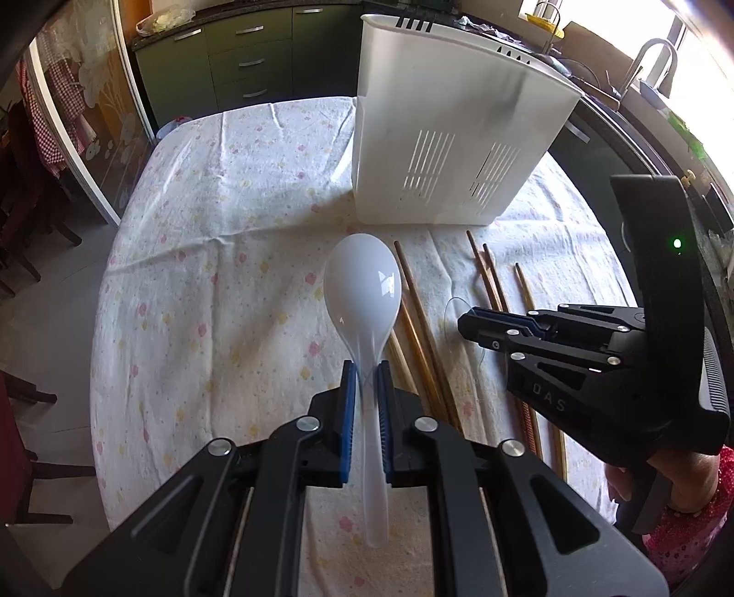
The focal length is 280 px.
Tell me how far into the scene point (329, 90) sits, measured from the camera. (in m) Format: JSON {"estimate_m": 1.462}
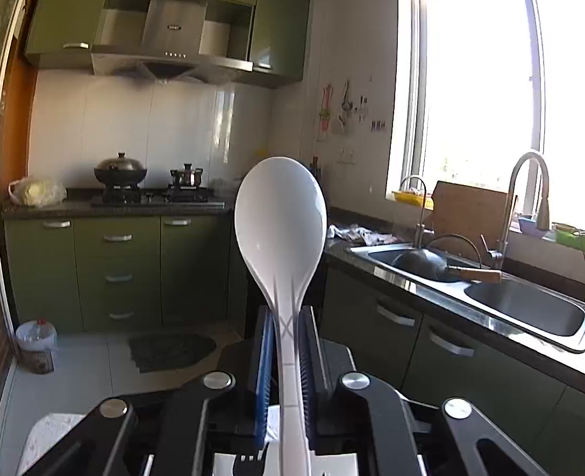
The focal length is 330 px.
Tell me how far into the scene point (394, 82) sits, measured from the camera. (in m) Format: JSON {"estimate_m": 1.495}
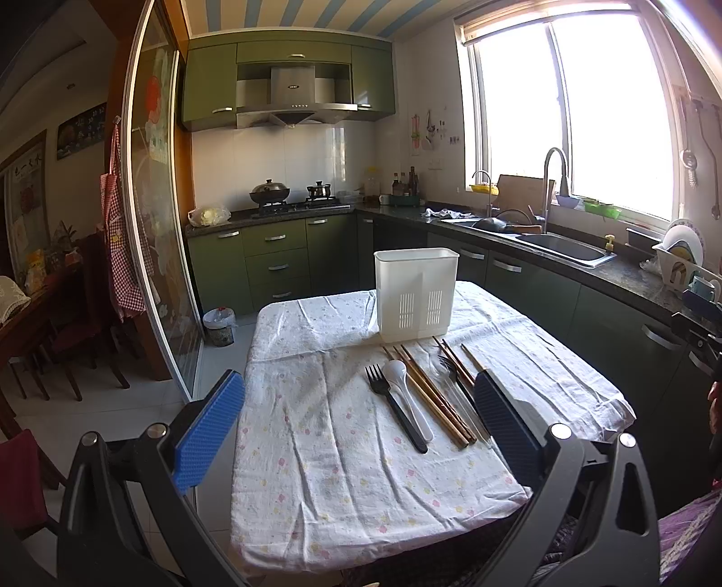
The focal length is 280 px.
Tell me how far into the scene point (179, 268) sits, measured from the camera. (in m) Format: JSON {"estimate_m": 1.500}
